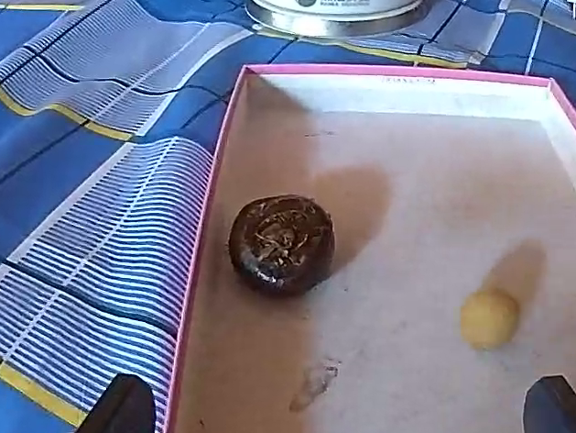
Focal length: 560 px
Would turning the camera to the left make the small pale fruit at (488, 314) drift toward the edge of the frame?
yes
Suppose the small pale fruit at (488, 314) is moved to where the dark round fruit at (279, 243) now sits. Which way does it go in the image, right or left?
left
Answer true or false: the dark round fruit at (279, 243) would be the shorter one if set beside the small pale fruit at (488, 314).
false
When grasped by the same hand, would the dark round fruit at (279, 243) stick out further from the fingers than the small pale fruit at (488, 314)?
yes
